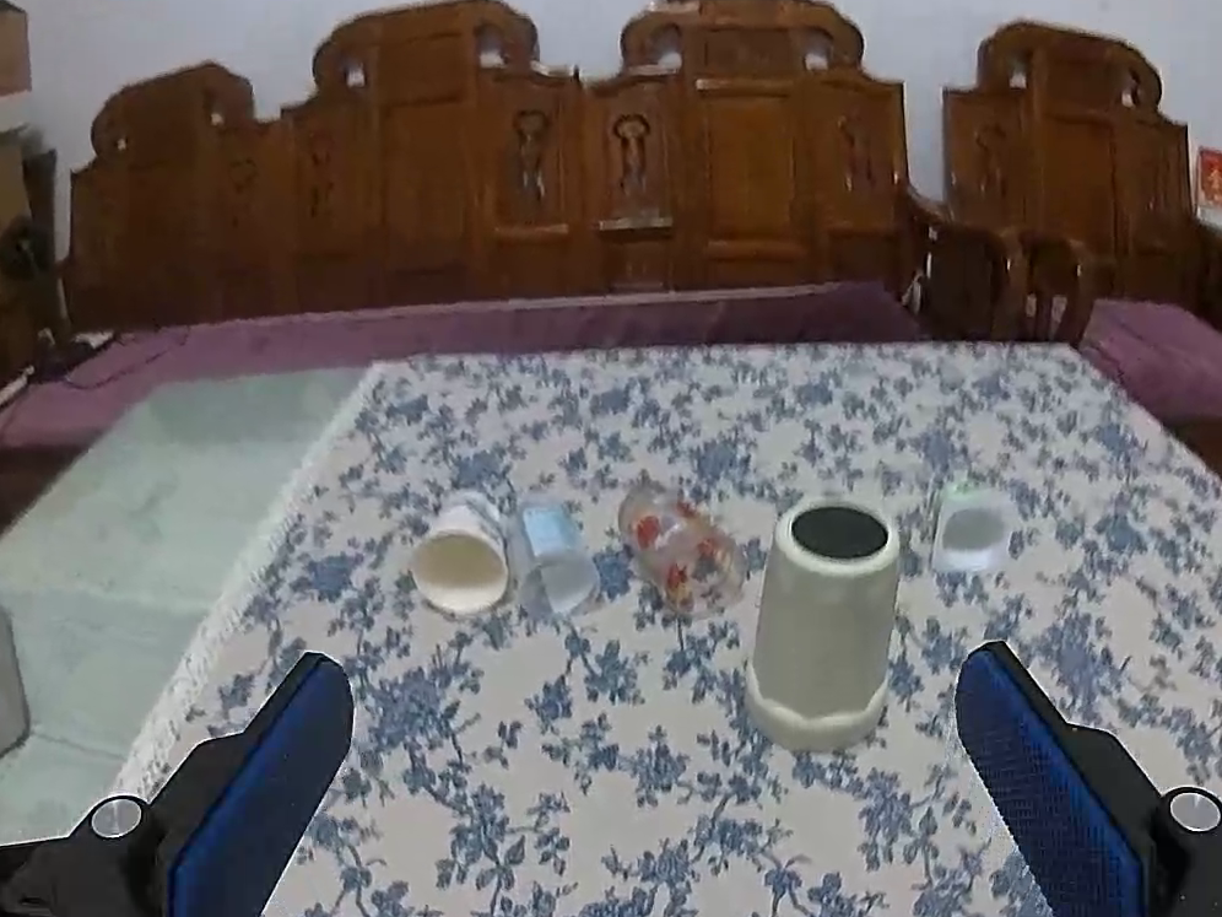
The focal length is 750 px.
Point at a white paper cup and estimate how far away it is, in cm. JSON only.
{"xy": [461, 557], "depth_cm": 53.4}
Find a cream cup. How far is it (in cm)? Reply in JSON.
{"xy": [823, 627], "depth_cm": 38.2}
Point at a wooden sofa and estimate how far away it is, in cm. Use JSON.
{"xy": [634, 184], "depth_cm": 155.0}
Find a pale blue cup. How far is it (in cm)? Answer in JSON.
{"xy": [555, 557], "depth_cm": 52.9}
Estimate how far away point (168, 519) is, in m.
0.658
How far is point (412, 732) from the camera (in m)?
0.440
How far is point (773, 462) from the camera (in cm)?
73.1
